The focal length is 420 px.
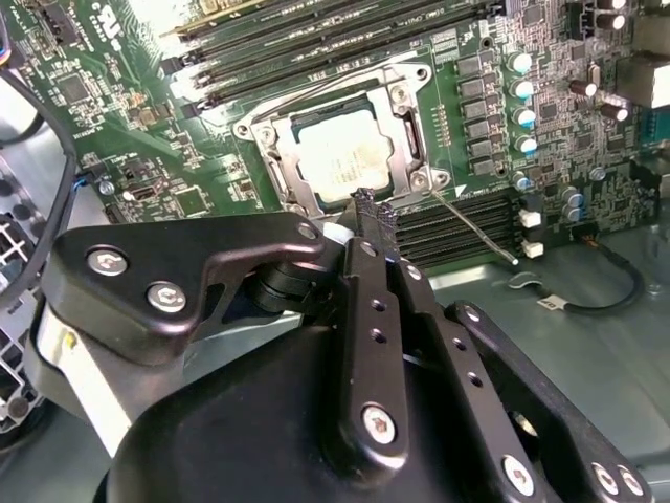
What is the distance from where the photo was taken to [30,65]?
7.94 inches

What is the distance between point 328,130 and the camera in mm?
206

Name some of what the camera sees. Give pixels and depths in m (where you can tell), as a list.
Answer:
- thin wire locking lever [474, 227]
- cpu cover [405, 104]: 0.202 m

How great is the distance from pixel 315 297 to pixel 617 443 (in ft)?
0.426

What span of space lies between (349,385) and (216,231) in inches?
1.90

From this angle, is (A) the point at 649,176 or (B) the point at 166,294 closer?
(B) the point at 166,294

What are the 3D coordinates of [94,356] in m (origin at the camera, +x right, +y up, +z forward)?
(-0.039, -0.018, 0.068)

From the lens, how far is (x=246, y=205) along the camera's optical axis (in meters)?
0.238

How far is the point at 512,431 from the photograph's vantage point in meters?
0.074

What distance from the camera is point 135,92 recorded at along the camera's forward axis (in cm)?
20.7

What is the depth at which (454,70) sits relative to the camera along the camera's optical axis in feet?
0.649

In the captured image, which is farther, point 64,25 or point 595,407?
point 64,25

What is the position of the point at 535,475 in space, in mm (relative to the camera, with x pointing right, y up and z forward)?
(33, -37, 67)

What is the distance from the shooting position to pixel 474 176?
0.225m

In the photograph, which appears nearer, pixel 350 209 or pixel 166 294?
pixel 166 294

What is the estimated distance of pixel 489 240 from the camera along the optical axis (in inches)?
9.45

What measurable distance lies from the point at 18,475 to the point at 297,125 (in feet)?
0.808

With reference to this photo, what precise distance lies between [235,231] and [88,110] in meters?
0.168
